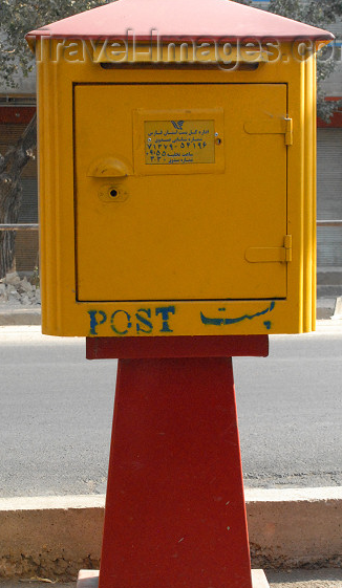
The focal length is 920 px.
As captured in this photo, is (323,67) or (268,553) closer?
(268,553)

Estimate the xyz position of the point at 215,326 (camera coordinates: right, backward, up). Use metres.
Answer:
(0.13, -2.62, -0.09)

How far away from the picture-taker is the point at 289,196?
2.62 m

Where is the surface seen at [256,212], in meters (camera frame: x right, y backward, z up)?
(0.24, -2.62, 0.23)

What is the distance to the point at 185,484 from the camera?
2778mm

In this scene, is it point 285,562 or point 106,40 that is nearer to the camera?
point 106,40

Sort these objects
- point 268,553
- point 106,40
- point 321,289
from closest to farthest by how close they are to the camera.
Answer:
point 106,40, point 268,553, point 321,289

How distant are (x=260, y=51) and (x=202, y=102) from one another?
21cm

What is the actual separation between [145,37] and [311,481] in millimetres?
2861

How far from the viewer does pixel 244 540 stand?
2790 millimetres

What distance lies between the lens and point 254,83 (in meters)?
2.59

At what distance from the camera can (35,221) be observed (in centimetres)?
1937

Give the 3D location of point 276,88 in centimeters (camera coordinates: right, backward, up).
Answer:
(30, -260, 58)

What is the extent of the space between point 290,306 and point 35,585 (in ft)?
5.04

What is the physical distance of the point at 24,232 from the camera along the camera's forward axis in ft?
41.4

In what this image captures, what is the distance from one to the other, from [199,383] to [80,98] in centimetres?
91

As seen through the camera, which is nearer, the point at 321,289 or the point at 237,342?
the point at 237,342

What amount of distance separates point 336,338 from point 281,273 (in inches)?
291

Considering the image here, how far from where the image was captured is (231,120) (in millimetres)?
2601

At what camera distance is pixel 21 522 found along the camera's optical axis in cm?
342

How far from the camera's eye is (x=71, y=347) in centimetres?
928

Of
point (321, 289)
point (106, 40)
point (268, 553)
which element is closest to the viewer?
point (106, 40)

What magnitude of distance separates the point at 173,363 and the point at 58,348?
6514 mm
